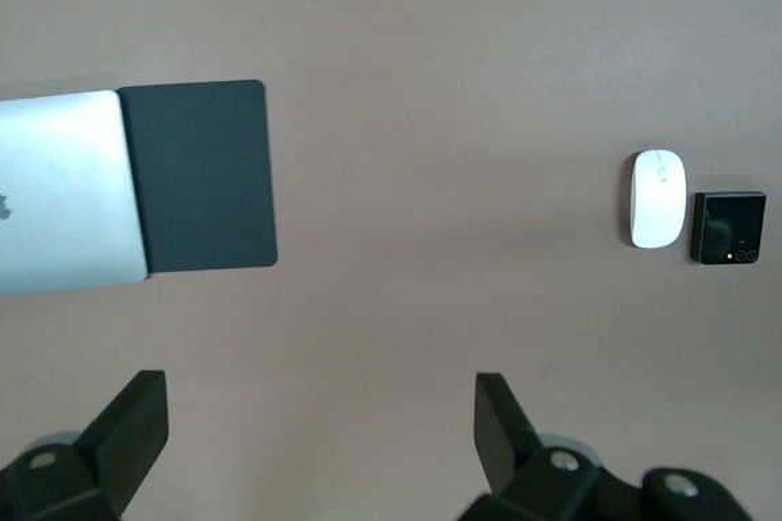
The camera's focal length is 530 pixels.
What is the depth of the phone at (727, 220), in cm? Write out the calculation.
Actual span ≈ 8.3 cm
Edges: (727, 192), (727, 263)
Span in pixels = 263 - 192 = 71 px
Distance from the camera = focal length * actual span / span in pixels = 530 * 8.3 / 71 = 62.0 cm
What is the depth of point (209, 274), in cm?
59.7
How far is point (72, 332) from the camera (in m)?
0.602
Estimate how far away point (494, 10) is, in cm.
56.4
